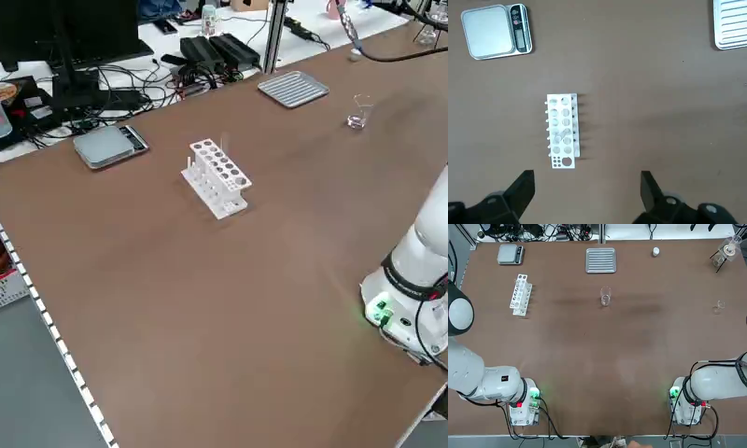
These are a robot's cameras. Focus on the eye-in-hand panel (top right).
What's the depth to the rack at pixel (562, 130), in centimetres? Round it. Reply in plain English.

The camera sees the rack at pixel (562, 130) at a depth of 53 centimetres.

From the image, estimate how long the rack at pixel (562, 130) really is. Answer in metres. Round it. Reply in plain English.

The span of the rack at pixel (562, 130) along its longest direction is 0.22 metres.

